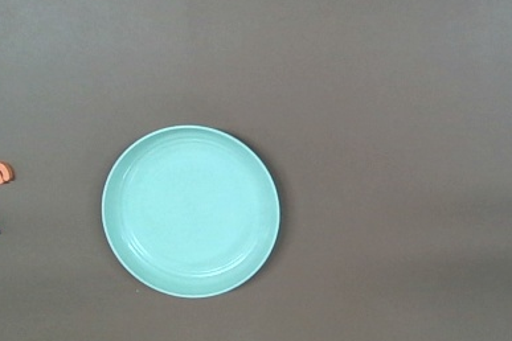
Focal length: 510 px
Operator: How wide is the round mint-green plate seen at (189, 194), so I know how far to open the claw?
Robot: 7.8 inches
